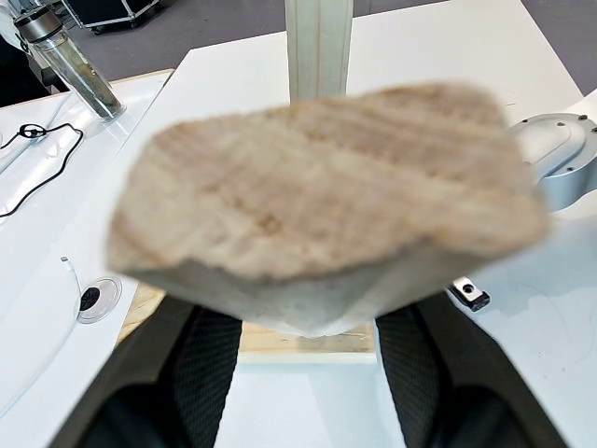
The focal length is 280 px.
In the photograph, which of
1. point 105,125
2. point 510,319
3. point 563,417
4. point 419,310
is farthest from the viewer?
point 105,125

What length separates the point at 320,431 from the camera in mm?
192

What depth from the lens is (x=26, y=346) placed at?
0.259 m

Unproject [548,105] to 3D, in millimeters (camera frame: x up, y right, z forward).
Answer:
(163, 283, 326)

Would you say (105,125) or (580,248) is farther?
(105,125)

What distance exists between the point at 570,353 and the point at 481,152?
0.742 ft

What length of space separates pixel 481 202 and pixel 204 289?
0.056 meters

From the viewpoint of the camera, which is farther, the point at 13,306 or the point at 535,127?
the point at 13,306

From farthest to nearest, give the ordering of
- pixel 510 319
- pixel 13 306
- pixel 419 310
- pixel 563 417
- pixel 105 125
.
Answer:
pixel 105 125 → pixel 13 306 → pixel 510 319 → pixel 563 417 → pixel 419 310

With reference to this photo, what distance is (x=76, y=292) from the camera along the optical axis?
0.282m

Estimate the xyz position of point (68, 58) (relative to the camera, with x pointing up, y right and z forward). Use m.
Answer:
(0.334, -0.422, 0.500)

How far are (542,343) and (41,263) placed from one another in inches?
18.66

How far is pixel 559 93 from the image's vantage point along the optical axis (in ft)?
1.095

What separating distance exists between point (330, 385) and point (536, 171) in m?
0.197

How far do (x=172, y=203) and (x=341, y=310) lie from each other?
43 millimetres

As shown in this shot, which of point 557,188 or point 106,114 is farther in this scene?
point 106,114

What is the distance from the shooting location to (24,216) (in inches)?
14.45

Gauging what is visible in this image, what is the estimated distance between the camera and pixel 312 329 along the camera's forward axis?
71 mm

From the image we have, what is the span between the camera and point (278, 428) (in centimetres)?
19.6

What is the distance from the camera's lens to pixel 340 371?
8.29 inches

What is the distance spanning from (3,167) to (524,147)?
2.254ft

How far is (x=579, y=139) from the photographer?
17.7 cm

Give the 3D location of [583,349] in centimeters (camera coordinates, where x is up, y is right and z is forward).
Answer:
(-7.3, 19.5, 19.5)
